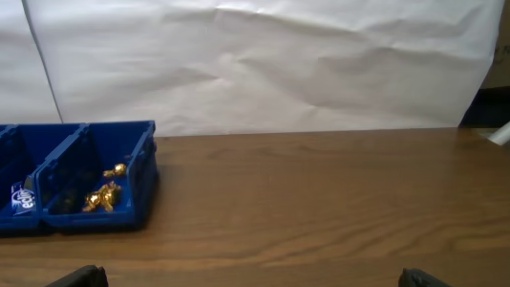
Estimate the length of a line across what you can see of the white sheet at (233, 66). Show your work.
Actual size ≈ 79.2 cm
Edges: (48, 66), (489, 66)
Size in the image = 489 − 48 = 441 px
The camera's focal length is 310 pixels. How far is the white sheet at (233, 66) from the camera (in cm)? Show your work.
Depth = focal length × actual size ÷ size in the image = 310 × 79.2 ÷ 441 = 55.7 cm
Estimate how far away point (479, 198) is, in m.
0.439
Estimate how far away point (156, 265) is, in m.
0.327
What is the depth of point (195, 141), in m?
0.594
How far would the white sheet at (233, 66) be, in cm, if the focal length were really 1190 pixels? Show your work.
Depth = focal length × actual size ÷ size in the image = 1190 × 79.2 ÷ 441 = 213.7 cm
